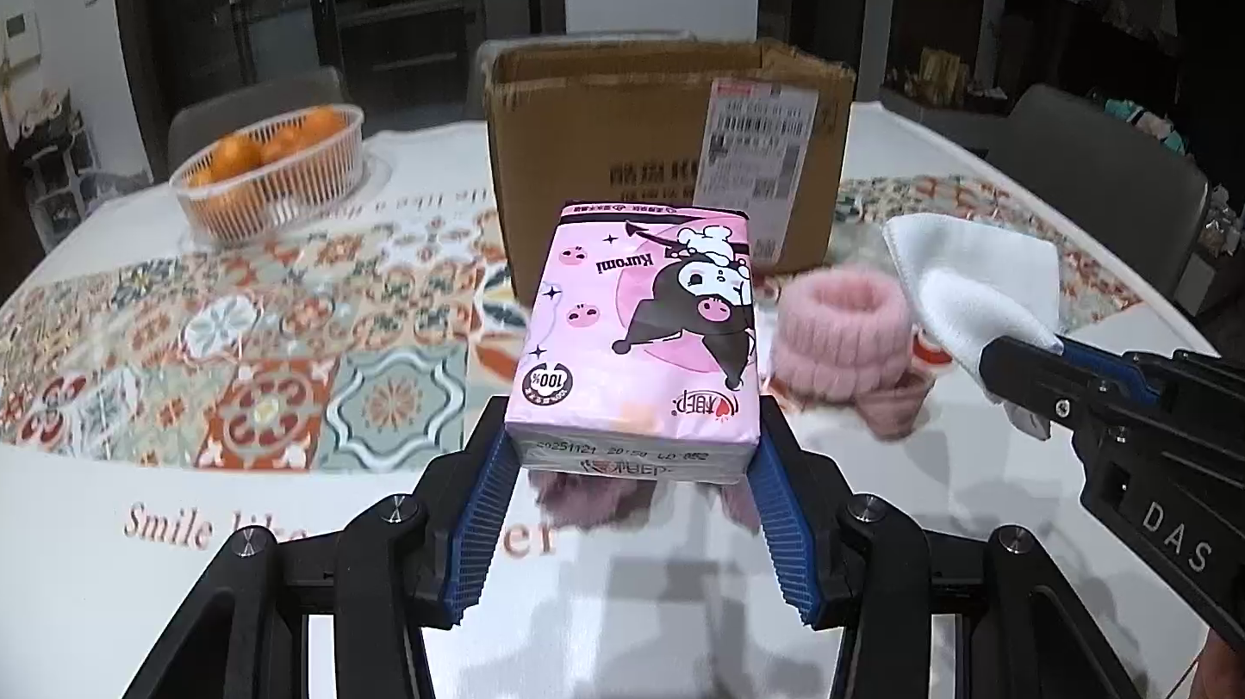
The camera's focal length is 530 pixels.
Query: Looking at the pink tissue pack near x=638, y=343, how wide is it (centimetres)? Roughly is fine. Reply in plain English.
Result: The physical width of the pink tissue pack near x=638, y=343 comes out to 5 centimetres.
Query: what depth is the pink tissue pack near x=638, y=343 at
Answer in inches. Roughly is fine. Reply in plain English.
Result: The estimated depth of the pink tissue pack near x=638, y=343 from the camera is 4 inches.
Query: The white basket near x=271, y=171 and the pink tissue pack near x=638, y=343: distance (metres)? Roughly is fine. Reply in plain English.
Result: The segment joining the white basket near x=271, y=171 and the pink tissue pack near x=638, y=343 has a length of 0.48 metres.
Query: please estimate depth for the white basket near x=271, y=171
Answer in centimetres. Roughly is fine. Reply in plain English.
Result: The depth of the white basket near x=271, y=171 is 42 centimetres.
